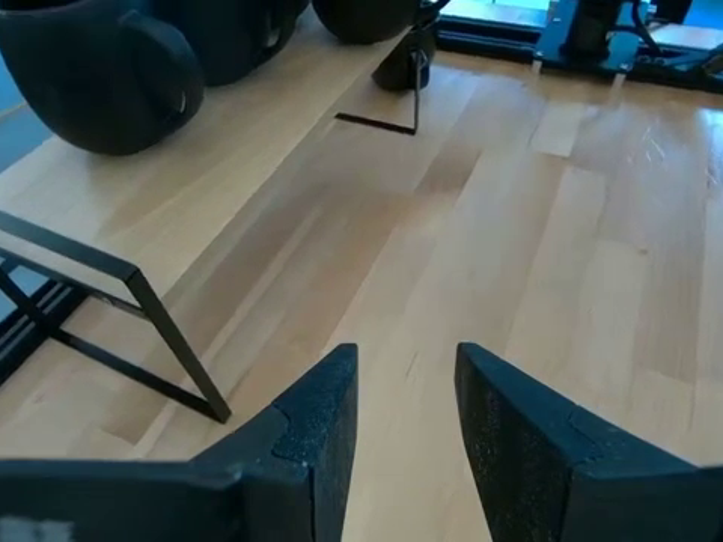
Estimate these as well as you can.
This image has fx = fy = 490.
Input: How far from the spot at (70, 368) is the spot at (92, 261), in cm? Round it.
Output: approx. 22 centimetres
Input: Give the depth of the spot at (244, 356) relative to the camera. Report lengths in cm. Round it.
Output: approx. 42 centimetres
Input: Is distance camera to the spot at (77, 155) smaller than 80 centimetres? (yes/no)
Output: yes
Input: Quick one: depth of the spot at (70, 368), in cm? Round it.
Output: approx. 42 centimetres
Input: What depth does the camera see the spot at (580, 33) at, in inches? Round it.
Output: approx. 25 inches
